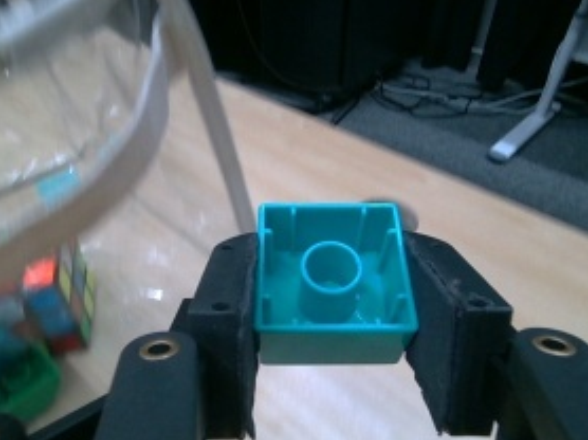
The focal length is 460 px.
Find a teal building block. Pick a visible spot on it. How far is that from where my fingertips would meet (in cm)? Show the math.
Where the fingertips would meet: at (328, 263), depth ~ 11.2 cm
Teal building block: at (333, 295), depth ~ 8.8 cm
Ahead = object depth - fingertip depth = 8.8 - 11.2 = -2.4 cm
Right of the fingertips ~ -0.1 cm
Down from the fingertips ~ 0.5 cm
Total distance = sqrt(ahead**2 + right**2 + down**2) = sqrt((-2.4)**2 + (-0.1)**2 + 0.5**2) = 2.5 cm
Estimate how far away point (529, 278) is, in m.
0.314
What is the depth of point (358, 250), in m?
0.107
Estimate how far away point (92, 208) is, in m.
0.133
